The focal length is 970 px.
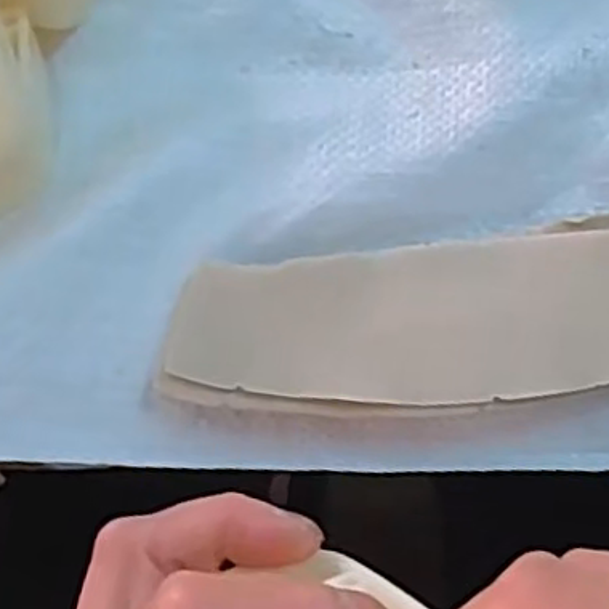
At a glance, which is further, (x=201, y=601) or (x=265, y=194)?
(x=265, y=194)

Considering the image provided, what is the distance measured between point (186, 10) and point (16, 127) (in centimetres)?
8.3

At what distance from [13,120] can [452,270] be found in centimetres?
13.7

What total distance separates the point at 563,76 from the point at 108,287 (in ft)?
0.529

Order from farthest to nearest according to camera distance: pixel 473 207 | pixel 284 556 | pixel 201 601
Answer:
pixel 473 207, pixel 284 556, pixel 201 601

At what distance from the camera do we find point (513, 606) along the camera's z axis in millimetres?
176

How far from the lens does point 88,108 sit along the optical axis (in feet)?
1.070

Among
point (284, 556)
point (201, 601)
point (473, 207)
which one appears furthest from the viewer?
point (473, 207)

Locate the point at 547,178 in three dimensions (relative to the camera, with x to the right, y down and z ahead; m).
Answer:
(0.078, -0.041, 0.311)

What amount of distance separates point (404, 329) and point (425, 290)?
13 millimetres

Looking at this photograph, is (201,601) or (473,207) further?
(473,207)

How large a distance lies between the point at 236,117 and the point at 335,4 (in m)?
0.054

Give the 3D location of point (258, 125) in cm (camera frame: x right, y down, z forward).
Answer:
(-1.5, -6.0, 32.1)

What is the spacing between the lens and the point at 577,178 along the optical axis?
1.021 ft

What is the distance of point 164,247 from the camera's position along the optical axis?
0.310 meters

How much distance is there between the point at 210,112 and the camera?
1.062ft

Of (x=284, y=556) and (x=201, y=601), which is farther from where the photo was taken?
(x=284, y=556)

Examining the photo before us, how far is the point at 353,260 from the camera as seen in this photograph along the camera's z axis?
298 millimetres

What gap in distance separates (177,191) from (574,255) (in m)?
0.127

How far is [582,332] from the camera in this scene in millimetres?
288

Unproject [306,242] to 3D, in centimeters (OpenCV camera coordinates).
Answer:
(0.1, -2.0, 30.7)

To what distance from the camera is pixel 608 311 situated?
0.289 m

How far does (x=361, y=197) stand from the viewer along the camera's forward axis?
309mm
